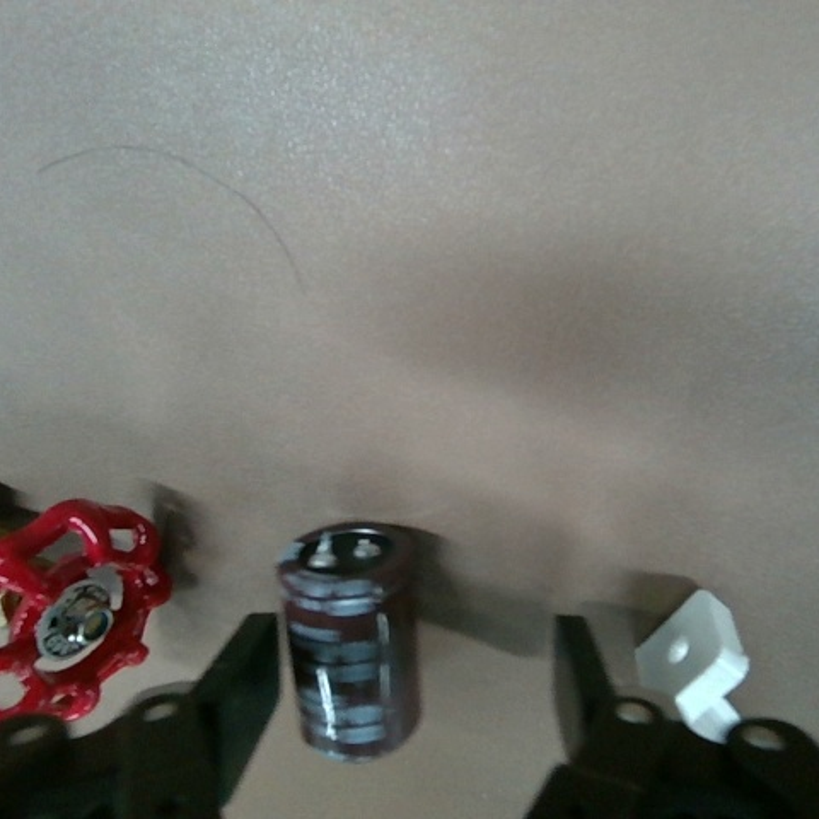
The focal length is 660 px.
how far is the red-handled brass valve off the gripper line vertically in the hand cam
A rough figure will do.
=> Moving 2 centimetres up aligns it.
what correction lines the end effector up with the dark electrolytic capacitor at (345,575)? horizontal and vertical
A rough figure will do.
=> It needs 1 centimetre to the left and 3 centimetres up.
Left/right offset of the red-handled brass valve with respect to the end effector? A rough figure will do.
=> It comes to 7 centimetres to the left.
